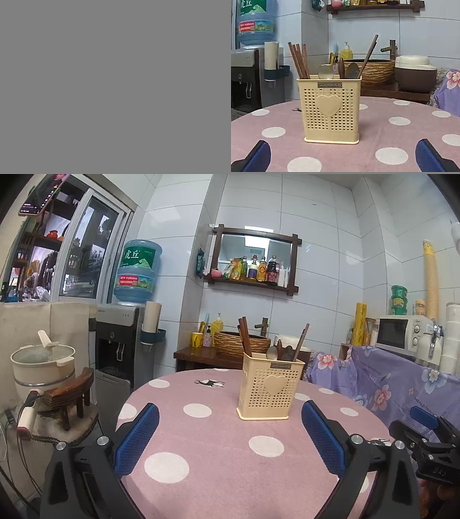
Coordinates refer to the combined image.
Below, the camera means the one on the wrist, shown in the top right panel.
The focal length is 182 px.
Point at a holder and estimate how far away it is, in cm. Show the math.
Pixel: (331, 110)
Edges: (301, 108), (358, 110)
Span in the image = sqrt((358 - 301)^2 + (110 - 108)^2) = 57 px
Real span ≈ 13.0 cm
Depth = focal length * real span / span in the image = 182 * 13.0 / 57 = 41.5 cm
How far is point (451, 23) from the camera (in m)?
1.12
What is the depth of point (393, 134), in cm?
45.8
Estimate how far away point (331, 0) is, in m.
1.32
